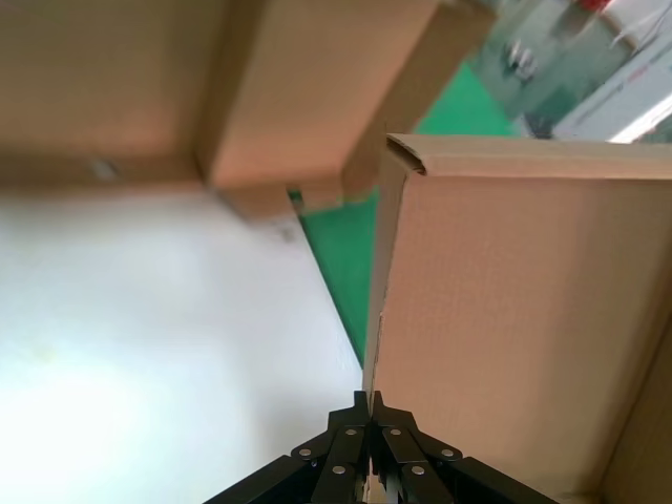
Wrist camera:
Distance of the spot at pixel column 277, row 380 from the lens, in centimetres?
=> 35.2cm.
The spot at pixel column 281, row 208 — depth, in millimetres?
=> 450mm.
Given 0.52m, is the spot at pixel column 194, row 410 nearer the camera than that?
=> Yes.
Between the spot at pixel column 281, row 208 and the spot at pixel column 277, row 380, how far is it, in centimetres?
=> 18.7cm.
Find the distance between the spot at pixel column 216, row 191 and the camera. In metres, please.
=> 0.422m.
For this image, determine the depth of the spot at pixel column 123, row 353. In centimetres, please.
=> 29.9cm.
